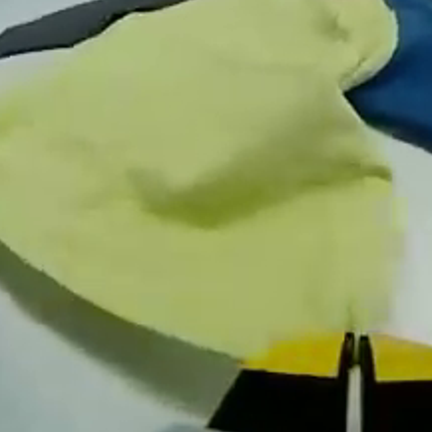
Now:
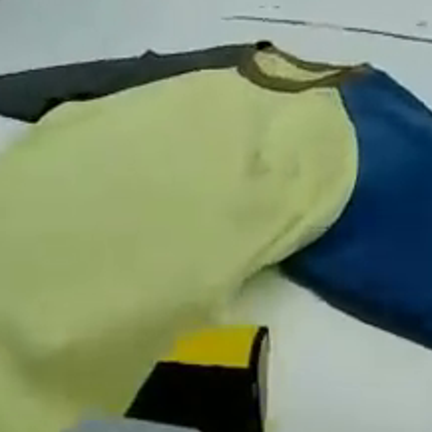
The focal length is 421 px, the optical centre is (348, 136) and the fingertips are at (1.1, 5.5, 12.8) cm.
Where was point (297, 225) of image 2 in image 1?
[358, 88]
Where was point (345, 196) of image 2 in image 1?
[392, 66]
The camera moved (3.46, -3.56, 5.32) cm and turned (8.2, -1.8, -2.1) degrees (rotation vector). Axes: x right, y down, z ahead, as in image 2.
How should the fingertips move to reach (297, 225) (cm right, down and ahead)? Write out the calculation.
In image 1: (358, 88)
Lens distortion: small
Corrected for the turn = (358, 88) rotated by (-8.2, 1.8, 2.1) degrees = (372, 149)
Parallax in y = 149 − 225 = -76 px
Pixels from centre = 149 − 136 = 13 px
Depth = (focal length × move down − pixels from centre × move ahead) ÷ parallax = (421 × (-3.56) − 13 × 5.32) ÷ (-76) = (-1498.76 − 69.16) ÷ (-76) = -1567.92 ÷ (-76) = 20.6 cm
Right of the camera ≈ -2.6 cm
Down from the camera ≈ 4.5 cm
From the fingertips = (right, down, depth) − fingertips = (-2.6, 4.5, 20.6) − (1.1, 5.5, 12.8) = (-3.7, -1.0, 7.8) cm
Would closing now pinch that exact spot? no
